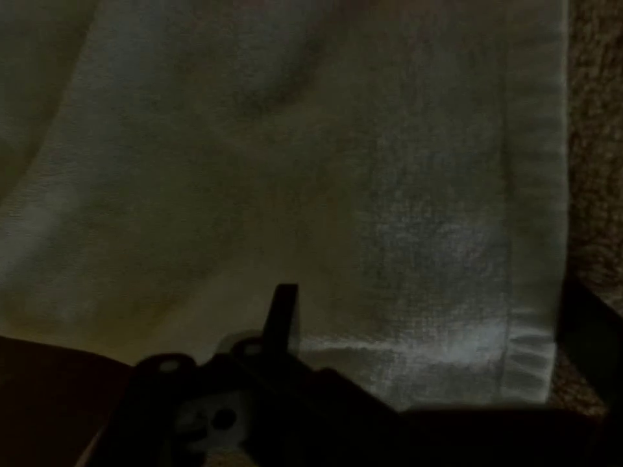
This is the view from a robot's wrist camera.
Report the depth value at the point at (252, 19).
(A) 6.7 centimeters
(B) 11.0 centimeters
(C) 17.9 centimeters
(C)
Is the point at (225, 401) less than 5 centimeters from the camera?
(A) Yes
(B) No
(B)
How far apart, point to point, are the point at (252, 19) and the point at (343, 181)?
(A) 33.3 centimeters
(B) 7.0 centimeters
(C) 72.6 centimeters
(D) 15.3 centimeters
(B)
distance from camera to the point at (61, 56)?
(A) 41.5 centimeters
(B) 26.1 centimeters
(B)
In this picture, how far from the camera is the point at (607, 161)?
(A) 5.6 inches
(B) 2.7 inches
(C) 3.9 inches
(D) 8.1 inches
(A)
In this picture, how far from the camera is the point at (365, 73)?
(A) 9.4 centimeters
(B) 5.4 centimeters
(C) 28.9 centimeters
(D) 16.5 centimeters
(D)
